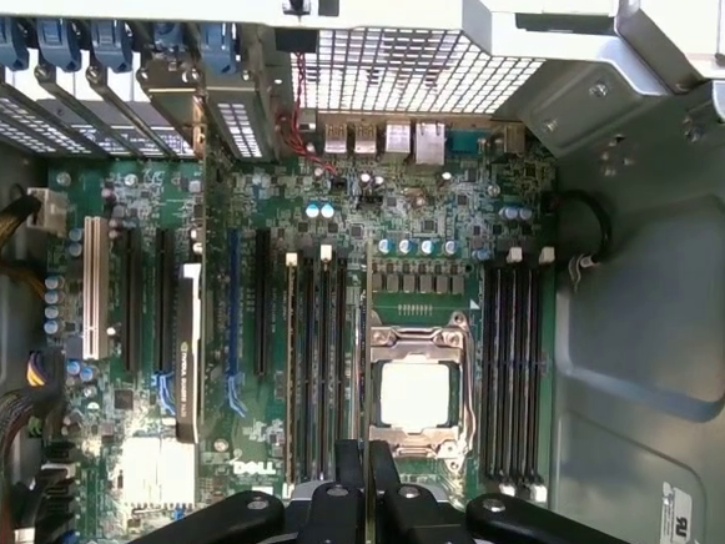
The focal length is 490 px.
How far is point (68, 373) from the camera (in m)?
0.303
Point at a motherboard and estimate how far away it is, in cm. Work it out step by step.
Position in the image: (248, 315)
Edge pixels: (66, 361), (552, 326)
Span in the image = sqrt((552 - 66)^2 + (361 - 326)^2) = 487 px
Actual span ≈ 30.7 cm
Depth = focal length * actual span / span in the image = 490 * 30.7 / 487 = 30.9 cm
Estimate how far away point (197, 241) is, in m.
0.239
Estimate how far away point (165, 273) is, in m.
0.303
